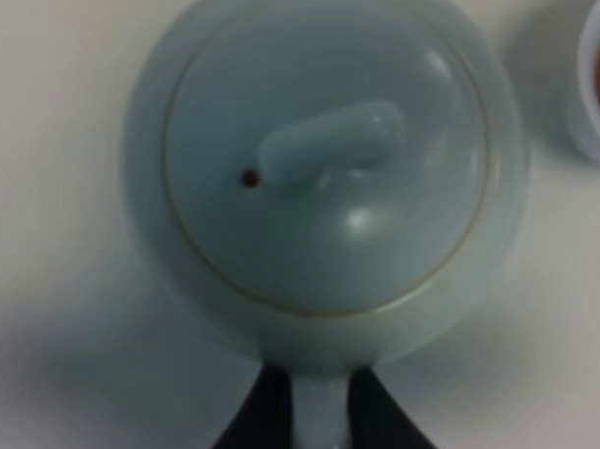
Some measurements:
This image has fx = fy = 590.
the surface at (x=0, y=13) depth from viewpoint (centimetres): 18.1
viewer distance to the surface at (x=26, y=392) (centimetres): 17.3
true distance the surface at (x=579, y=32) to the surface at (x=0, y=13) (centimetres): 17.4
the surface at (x=25, y=39) → the surface at (x=26, y=392) length (centimetres): 10.5
